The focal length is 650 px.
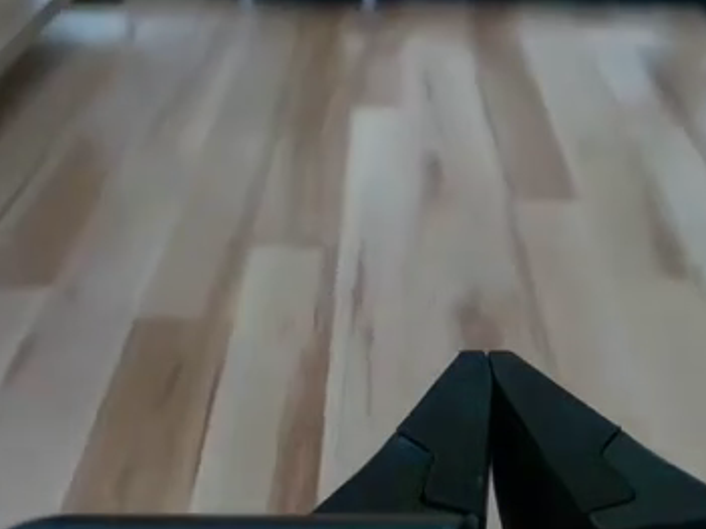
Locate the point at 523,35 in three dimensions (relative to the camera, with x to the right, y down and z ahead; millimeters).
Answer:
(143, -192, 533)

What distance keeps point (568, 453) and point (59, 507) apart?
21.9 cm

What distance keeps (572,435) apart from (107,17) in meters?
0.585

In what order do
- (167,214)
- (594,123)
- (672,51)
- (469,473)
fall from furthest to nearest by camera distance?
(672,51), (594,123), (167,214), (469,473)

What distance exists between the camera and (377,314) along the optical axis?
11.78 inches

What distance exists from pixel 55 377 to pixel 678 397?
0.257m

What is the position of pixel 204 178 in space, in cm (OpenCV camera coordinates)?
(-8.3, -4.9, 38.5)

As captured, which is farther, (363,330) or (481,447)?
(363,330)

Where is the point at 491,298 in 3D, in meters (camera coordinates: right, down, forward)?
(0.066, 0.016, 0.304)

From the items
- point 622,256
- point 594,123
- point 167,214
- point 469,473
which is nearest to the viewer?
point 469,473

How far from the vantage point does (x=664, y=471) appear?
6.2cm

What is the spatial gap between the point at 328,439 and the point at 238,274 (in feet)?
0.345

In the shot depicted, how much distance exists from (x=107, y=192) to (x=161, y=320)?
11.2 cm

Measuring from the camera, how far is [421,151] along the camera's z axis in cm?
40.2

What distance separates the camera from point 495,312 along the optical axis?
0.974 ft

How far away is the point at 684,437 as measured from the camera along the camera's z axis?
241mm

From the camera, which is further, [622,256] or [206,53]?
[206,53]

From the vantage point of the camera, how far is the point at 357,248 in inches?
13.16

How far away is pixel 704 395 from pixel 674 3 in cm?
47.0

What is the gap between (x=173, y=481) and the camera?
0.793ft

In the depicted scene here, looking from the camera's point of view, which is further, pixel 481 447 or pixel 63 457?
pixel 63 457

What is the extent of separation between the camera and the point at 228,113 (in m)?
0.440

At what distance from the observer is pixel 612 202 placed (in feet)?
1.170
